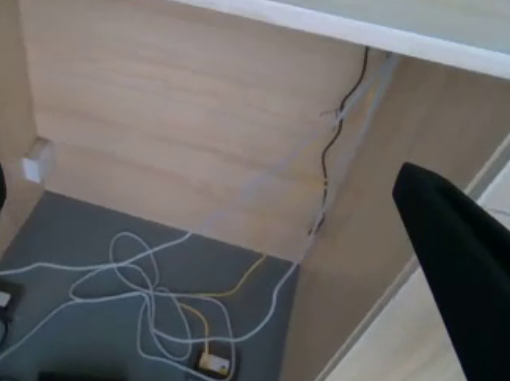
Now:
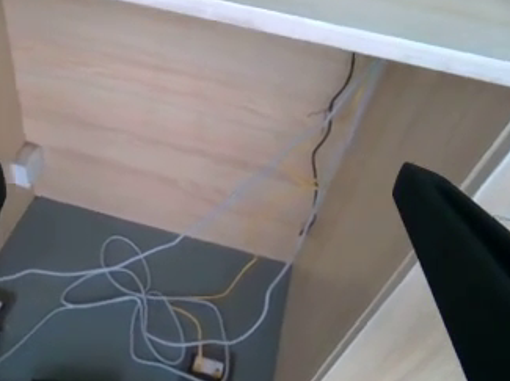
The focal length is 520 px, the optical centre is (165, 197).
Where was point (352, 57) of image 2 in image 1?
[365, 53]
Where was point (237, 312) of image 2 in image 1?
[244, 310]
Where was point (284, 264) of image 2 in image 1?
[292, 263]
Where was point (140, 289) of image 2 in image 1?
[148, 285]
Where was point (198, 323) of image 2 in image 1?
[205, 320]
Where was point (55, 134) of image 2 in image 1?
[67, 129]
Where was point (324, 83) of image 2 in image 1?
[336, 81]
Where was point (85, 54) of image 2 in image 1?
[99, 49]
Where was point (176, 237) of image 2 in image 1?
[184, 234]
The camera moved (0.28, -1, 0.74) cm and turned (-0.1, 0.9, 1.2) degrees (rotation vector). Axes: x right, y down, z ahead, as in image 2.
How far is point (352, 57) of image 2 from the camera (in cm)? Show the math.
Match in image 1: (365, 53)
Lens distortion: small
Without the rotation = (365, 53) rotated by (0.1, -0.9, -1.2) degrees = (353, 49)
Disparity in y = 49 - 57 = -8 px, too small to triangulate
Depth by eye ≈ 91.3 cm
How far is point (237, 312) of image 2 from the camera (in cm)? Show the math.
Match in image 1: (244, 310)
Lens distortion: small
Without the rotation = (244, 310) rotated by (0.1, -0.9, -1.2) degrees = (238, 307)
Disparity in y = 307 - 312 = -5 px, too small to triangulate
Depth by eye ≈ 129.0 cm
